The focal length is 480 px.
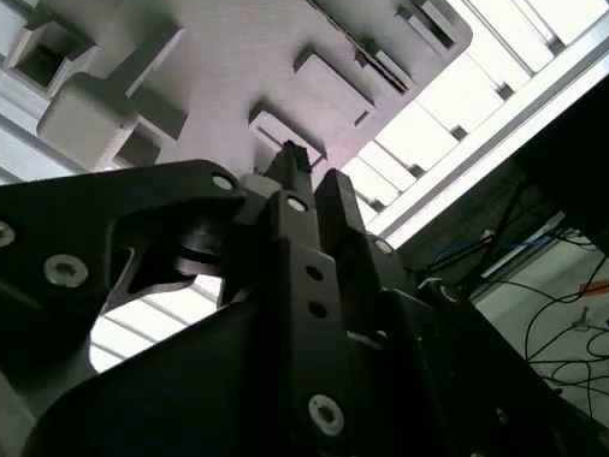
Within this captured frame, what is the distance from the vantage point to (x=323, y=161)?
32.9 cm

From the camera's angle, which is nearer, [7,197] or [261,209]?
[7,197]

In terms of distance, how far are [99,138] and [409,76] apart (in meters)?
0.208

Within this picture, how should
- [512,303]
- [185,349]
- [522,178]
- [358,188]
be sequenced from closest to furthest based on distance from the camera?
[185,349], [358,188], [522,178], [512,303]

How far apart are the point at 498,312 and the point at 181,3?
53.91 inches

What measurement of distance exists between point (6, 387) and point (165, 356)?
0.072ft

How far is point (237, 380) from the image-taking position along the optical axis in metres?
0.075

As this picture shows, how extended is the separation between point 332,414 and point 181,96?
0.277 m

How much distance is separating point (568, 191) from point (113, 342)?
1068mm

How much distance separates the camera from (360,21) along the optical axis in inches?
11.31

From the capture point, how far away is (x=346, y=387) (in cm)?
7.4

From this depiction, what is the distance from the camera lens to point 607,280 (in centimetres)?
137.7

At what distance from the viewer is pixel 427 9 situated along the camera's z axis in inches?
10.41

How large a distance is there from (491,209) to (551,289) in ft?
0.918

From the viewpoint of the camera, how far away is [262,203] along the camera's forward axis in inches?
4.84

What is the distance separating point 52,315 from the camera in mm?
66

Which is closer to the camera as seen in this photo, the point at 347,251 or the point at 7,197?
the point at 7,197

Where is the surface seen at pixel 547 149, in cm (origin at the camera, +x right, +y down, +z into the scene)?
(61.9, -20.2, 124.3)

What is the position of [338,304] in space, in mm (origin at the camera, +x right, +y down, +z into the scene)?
(6, 14, 91)

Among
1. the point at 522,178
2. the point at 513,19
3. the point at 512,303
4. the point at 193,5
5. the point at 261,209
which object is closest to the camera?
the point at 261,209

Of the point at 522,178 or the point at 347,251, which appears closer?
the point at 347,251

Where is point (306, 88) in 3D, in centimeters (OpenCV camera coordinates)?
(0.1, -9.1, 30.9)

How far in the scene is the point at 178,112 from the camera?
31.0 centimetres
